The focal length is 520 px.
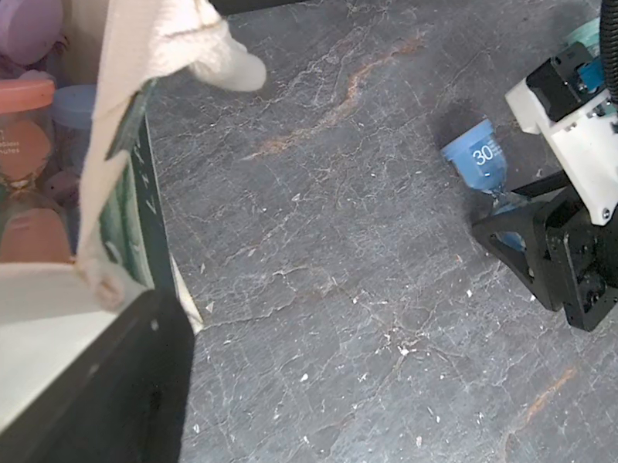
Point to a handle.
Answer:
(205, 38)

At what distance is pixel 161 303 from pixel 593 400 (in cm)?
44.8

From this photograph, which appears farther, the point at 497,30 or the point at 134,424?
the point at 497,30

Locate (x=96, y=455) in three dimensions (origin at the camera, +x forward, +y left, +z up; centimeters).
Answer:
(7.9, 2.9, -2.8)

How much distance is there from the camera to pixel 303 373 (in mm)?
376

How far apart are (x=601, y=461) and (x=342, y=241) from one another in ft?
0.867

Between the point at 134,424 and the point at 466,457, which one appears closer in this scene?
the point at 134,424

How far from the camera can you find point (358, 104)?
0.428m

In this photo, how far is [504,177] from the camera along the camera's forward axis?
425 millimetres

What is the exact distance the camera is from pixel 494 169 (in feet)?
1.370

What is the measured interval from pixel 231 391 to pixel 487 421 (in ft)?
0.633

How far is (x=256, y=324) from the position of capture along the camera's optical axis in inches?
14.76

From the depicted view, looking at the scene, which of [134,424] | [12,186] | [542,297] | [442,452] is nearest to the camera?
[134,424]

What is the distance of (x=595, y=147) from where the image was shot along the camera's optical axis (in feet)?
0.841

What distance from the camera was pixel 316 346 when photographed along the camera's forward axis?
383 millimetres

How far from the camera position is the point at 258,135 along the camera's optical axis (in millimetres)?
410

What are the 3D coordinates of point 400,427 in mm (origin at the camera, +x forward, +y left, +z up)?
(384, -67, -126)

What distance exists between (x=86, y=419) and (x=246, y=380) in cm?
29.7
